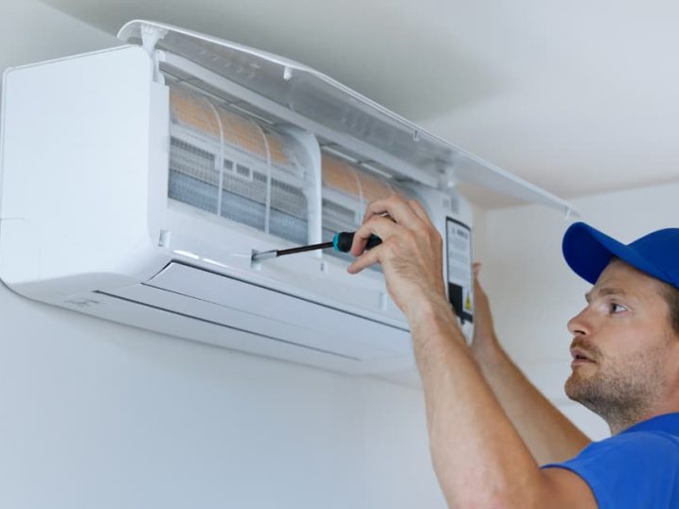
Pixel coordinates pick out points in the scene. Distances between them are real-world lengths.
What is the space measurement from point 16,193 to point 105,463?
49 cm

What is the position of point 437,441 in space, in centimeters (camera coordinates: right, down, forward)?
(10, 19, 124)

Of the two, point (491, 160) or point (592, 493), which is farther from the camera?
point (491, 160)

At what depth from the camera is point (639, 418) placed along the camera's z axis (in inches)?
61.6

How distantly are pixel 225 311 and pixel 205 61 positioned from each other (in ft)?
1.39

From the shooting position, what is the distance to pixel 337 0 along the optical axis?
6.74ft

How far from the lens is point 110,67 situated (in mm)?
1843

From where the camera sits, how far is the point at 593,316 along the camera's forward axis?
5.27 ft

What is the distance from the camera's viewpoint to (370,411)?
2802 millimetres

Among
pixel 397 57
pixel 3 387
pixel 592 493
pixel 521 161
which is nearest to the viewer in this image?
pixel 592 493

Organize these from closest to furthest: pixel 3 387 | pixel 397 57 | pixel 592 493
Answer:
pixel 592 493 < pixel 3 387 < pixel 397 57

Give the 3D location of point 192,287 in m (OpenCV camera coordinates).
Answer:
(-0.23, 0.05, 1.92)

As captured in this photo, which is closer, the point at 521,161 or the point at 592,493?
the point at 592,493

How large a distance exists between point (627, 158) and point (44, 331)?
1514 millimetres

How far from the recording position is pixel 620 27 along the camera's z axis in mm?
2160

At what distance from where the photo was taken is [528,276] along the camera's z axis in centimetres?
327

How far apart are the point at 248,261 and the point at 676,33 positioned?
2.93 feet

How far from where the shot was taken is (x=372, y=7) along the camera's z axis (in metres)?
2.08

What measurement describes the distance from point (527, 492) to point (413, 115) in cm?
154

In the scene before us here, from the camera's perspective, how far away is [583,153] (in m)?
2.86

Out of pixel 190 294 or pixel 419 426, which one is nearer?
pixel 190 294

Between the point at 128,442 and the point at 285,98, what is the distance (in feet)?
2.15

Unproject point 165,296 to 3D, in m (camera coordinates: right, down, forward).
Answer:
(-0.28, 0.07, 1.95)
